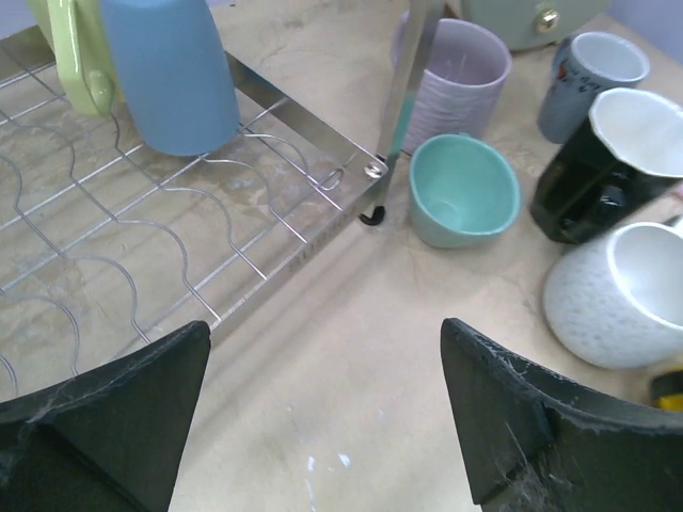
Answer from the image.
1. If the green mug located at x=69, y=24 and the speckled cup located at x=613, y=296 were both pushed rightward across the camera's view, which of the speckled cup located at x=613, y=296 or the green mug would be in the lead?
The speckled cup
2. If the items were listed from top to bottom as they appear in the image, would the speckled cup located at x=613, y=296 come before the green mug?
No
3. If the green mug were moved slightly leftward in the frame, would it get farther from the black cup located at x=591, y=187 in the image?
Yes
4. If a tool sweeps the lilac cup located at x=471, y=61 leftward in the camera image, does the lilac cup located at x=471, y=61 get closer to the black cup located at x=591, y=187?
No
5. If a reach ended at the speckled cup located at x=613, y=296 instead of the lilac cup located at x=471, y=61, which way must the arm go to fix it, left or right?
Left
